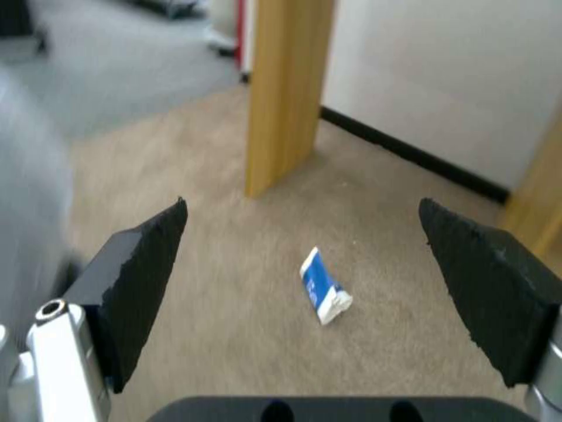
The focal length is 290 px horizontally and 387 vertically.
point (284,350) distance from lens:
509mm
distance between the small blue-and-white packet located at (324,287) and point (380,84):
793mm
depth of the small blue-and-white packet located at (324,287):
573mm
